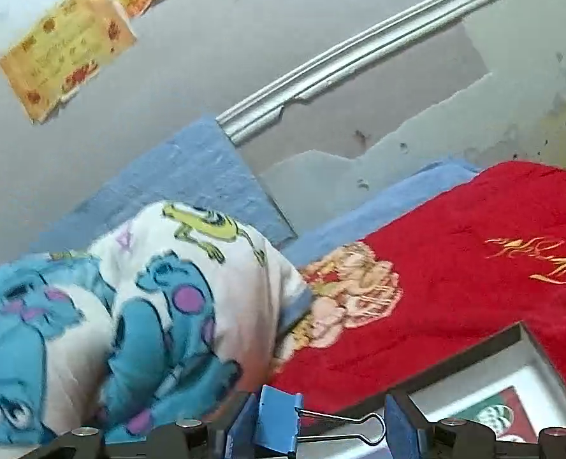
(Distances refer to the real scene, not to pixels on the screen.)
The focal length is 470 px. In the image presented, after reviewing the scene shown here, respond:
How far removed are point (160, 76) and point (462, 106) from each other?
83.1 cm

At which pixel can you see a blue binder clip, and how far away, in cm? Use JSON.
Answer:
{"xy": [278, 421], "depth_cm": 13.5}

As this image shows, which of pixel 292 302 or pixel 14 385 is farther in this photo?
pixel 292 302

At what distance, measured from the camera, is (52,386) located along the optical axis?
1.423 ft

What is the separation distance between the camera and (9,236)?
1.289 metres

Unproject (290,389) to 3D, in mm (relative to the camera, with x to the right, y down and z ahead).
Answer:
(7, 182, 521)

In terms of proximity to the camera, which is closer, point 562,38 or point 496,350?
point 496,350

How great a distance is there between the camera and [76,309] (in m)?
0.545

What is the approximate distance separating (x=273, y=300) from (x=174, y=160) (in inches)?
28.49

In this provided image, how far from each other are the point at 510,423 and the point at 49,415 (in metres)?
0.423

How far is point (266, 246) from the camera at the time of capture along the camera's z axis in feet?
2.337

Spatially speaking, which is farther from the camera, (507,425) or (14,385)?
(14,385)

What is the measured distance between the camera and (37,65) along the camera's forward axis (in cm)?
119.6

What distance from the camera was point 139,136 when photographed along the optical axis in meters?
1.251

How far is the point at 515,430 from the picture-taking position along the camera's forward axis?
0.270 meters

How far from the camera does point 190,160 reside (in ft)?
4.102

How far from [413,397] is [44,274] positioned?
1.850ft

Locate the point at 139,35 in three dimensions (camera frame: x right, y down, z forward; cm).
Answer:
(-40.0, -54.1, 119.8)
